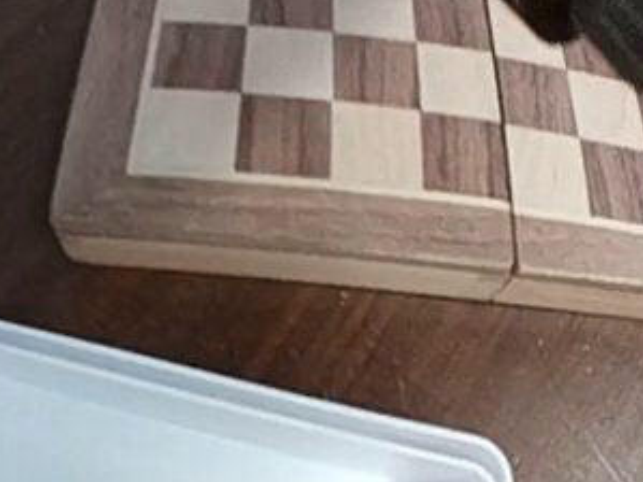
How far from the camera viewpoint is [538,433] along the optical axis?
0.739ft

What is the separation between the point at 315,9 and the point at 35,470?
0.600 feet

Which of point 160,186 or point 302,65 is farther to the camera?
point 302,65

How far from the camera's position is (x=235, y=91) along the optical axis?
23.5 cm

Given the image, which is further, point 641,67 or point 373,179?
point 373,179

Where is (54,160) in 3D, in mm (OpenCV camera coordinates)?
(-93, -30, 244)

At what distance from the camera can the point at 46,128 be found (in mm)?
249

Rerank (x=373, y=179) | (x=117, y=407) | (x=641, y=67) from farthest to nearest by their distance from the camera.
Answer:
1. (x=373, y=179)
2. (x=117, y=407)
3. (x=641, y=67)

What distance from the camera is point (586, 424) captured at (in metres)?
0.23

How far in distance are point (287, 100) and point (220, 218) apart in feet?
0.16

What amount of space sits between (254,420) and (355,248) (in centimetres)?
6.1

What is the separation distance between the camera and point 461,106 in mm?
244

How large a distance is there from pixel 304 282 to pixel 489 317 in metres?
0.06

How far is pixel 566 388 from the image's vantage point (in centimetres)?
23.3

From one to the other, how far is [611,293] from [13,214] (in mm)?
203

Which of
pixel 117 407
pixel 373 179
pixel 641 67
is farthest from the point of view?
pixel 373 179

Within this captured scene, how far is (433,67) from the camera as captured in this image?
9.83 inches

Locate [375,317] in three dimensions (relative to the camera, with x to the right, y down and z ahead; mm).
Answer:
(17, 24, 234)

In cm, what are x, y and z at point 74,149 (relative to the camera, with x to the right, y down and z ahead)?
(-7.7, -3.0, 21.9)

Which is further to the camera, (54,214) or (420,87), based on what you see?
(420,87)

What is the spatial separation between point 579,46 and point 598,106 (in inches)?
1.11

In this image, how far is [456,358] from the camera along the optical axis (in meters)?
0.23

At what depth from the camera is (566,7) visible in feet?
0.36
